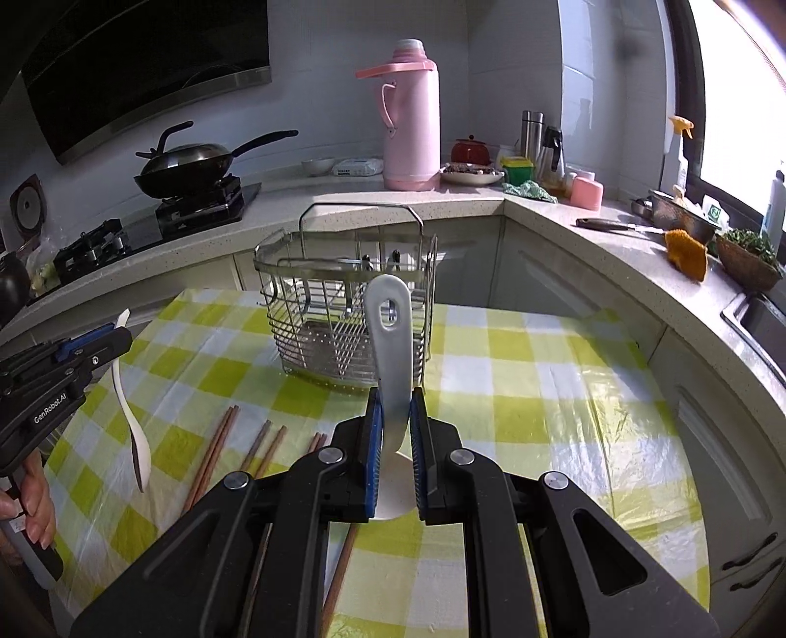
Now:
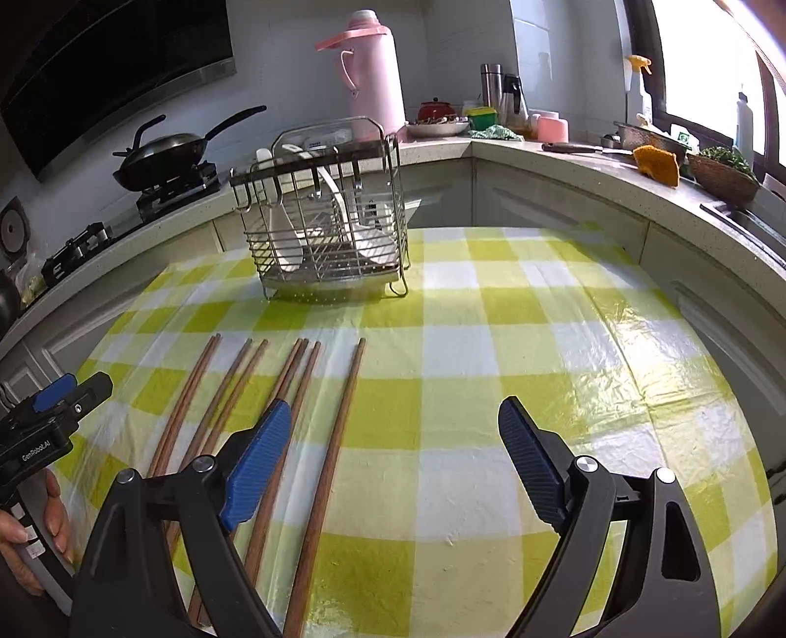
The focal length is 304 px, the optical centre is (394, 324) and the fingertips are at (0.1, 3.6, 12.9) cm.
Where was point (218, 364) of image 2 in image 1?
[237, 441]
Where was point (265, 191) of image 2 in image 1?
[292, 291]
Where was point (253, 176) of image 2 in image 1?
[282, 271]
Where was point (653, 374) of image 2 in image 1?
[631, 500]
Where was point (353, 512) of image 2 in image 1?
[360, 599]
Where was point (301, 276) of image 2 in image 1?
[322, 366]
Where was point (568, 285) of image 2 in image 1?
[577, 398]
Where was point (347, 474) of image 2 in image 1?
[357, 570]
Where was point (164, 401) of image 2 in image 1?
[183, 466]
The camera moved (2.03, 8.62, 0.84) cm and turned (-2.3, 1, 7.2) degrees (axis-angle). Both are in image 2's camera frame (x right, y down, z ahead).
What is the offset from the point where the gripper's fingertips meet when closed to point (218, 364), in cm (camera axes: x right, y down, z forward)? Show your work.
Same point in image 1: (237, 441)
Lens distortion: too large to triangulate
Estimated depth ≈ 25.0 cm
Right of the camera ≈ -16.6 cm
Down from the camera ≈ 3.8 cm
Offset = (right, down, depth) − fingertips = (-16.6, 3.8, 25.0) − (0.1, 3.6, 12.9) = (-16.7, 0.2, 12.1) cm
Between the fingers? no
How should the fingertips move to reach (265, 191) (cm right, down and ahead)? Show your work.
Same point in image 1: (292, 291)
Lens distortion: too large to triangulate
Estimated depth ≈ 23.6 cm
Right of the camera ≈ -11.7 cm
Down from the camera ≈ -12.0 cm
Offset = (right, down, depth) − fingertips = (-11.7, -12.0, 23.6) − (0.1, 3.6, 12.9) = (-11.8, -15.6, 10.7) cm
Between the fingers? no
